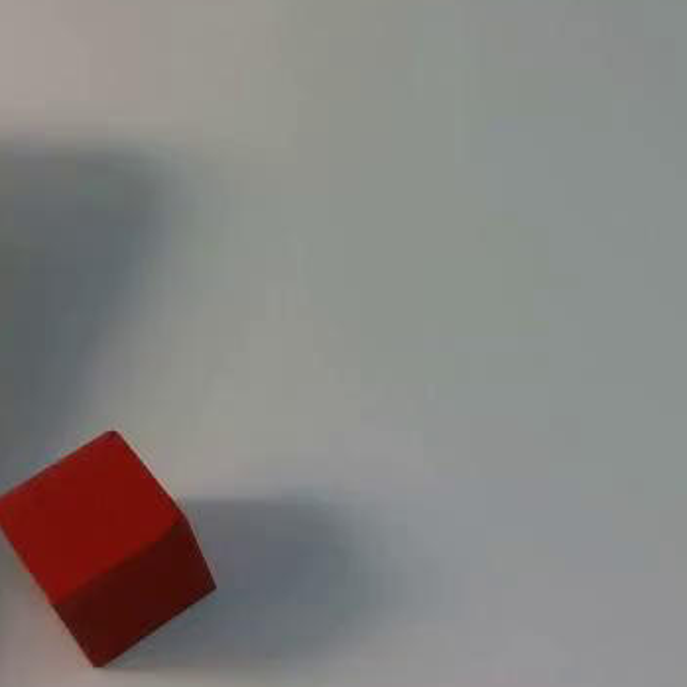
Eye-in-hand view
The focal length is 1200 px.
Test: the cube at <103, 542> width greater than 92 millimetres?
no

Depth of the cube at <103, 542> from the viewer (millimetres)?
395 millimetres

